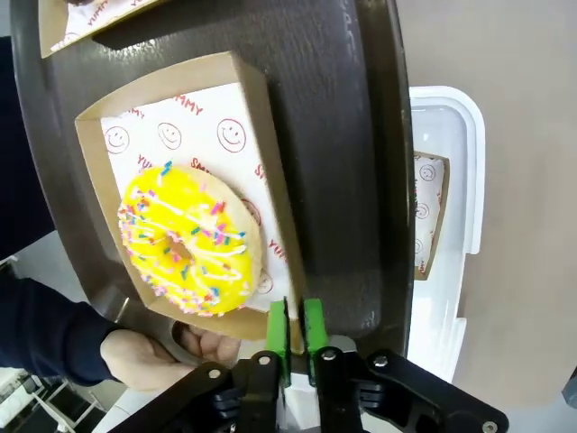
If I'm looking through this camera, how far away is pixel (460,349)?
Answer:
~40.9 centimeters
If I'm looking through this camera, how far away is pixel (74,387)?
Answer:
~416.6 centimeters
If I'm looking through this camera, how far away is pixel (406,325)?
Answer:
~15.7 centimeters
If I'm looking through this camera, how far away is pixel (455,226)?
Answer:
~33.2 centimeters
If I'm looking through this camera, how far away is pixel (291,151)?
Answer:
~15.7 centimeters
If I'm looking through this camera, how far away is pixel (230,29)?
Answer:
~13.8 centimeters
